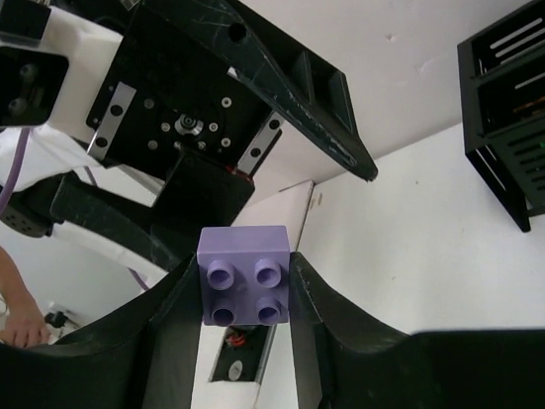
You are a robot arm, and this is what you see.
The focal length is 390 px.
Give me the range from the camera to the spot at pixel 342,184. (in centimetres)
around 69.9 cm

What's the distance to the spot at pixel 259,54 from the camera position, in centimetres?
around 16.4 cm

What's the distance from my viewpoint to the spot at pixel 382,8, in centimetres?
around 49.0 cm

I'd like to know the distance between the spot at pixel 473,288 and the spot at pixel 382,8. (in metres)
around 0.349 m

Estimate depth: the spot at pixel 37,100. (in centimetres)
around 18.3 cm

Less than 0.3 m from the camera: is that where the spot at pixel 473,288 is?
no

